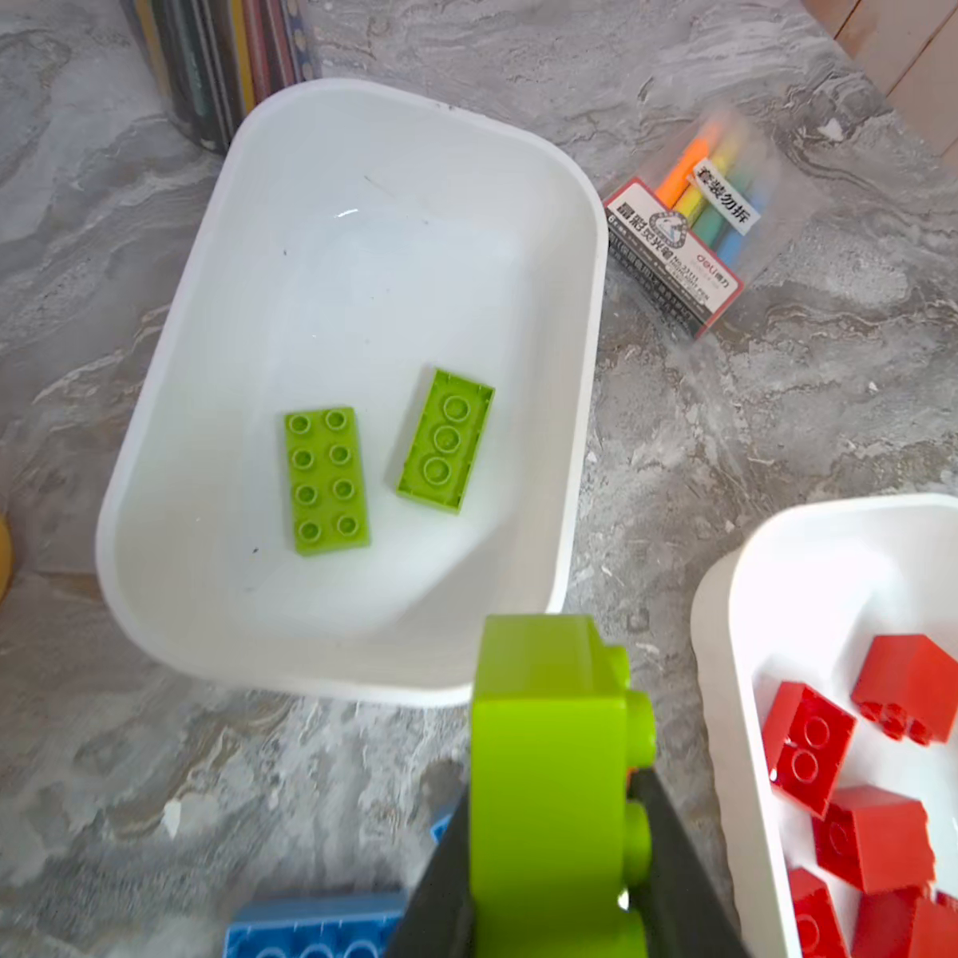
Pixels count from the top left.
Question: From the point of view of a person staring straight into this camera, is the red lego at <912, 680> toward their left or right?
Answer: Left.

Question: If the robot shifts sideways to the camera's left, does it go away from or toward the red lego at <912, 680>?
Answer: Away from.

